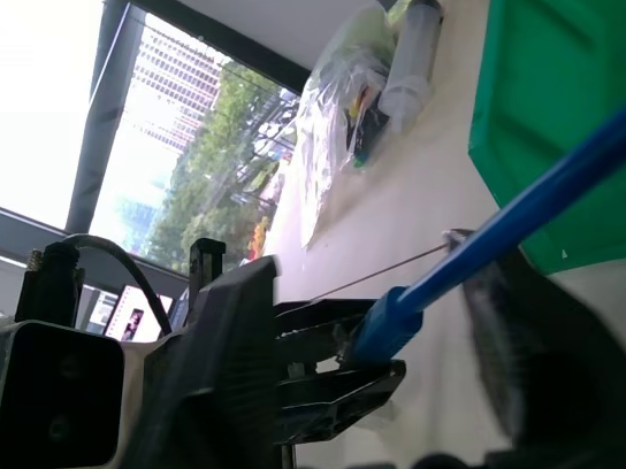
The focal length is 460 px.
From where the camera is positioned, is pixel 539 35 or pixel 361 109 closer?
pixel 539 35

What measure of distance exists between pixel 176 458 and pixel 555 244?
0.14m

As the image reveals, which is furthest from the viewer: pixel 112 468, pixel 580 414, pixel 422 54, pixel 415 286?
pixel 422 54

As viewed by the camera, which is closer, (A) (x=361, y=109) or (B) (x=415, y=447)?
(B) (x=415, y=447)

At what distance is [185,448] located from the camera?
0.223 ft

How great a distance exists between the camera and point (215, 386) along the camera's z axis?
0.07 meters

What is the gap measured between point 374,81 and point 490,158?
0.32m

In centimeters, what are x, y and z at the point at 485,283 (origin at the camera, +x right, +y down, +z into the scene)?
(3.0, 0.9, 7.8)

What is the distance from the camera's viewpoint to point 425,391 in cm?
22.8

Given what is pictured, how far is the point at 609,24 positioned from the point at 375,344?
197 mm

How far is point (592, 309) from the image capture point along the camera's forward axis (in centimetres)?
7.3

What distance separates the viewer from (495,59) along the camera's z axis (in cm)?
17.5

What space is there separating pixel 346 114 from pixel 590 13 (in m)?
0.28

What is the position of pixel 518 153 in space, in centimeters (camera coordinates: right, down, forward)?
(7.7, -3.0, 16.8)

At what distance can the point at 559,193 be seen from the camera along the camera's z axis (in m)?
0.07

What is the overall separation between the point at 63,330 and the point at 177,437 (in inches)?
3.59

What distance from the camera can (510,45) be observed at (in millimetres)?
180

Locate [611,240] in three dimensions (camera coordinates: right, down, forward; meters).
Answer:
(0.095, 0.002, 0.142)

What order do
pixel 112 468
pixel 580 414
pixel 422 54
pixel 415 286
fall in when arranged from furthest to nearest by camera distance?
pixel 422 54
pixel 112 468
pixel 415 286
pixel 580 414

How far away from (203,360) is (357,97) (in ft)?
1.39

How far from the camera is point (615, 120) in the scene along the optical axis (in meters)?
0.07

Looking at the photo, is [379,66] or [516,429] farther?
[379,66]

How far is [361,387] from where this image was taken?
13.6cm
